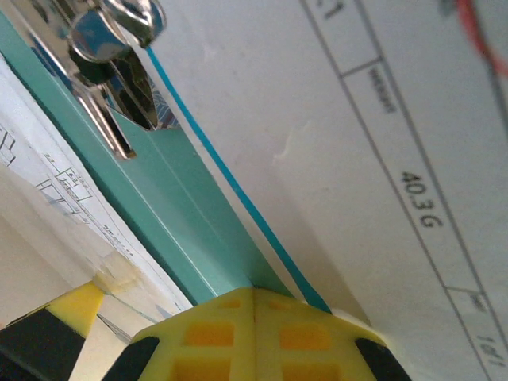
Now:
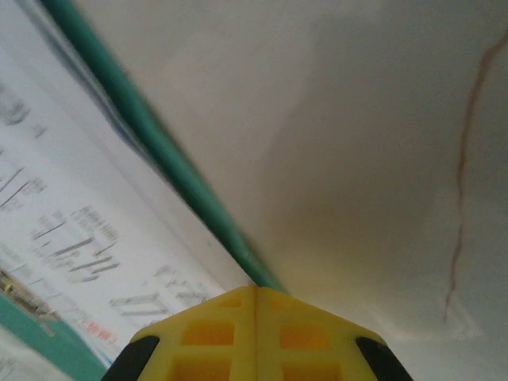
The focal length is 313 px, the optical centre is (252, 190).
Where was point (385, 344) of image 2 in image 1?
on the gripper
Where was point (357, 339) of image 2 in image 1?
on the gripper
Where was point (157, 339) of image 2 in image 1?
on the gripper
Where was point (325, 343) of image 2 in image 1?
on the gripper
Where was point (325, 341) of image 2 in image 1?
on the gripper
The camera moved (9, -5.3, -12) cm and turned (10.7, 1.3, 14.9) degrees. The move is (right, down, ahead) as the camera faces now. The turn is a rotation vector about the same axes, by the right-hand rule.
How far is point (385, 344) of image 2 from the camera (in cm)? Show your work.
Same point in image 1: it moves with the camera, so can't triangulate
Estimated depth ≈ 6.1 cm
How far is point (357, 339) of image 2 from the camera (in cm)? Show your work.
Same point in image 1: it moves with the camera, so can't triangulate
Estimated depth ≈ 6.3 cm
